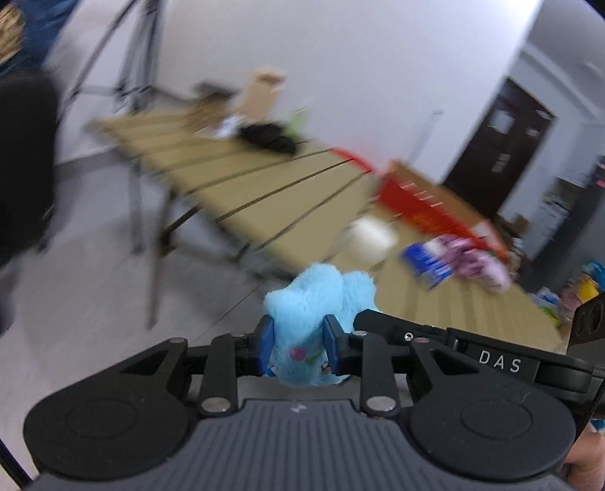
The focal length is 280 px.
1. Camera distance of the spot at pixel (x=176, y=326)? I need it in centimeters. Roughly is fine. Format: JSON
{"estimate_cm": 69}
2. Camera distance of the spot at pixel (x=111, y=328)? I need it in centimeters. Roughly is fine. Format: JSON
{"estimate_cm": 59}
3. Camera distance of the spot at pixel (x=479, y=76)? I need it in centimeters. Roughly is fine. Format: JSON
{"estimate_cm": 118}
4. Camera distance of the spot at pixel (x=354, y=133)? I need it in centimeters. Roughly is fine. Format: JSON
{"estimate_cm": 169}
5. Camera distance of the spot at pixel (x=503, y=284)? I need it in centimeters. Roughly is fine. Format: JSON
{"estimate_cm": 46}
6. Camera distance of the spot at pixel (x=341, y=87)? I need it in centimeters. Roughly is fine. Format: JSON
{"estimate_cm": 159}
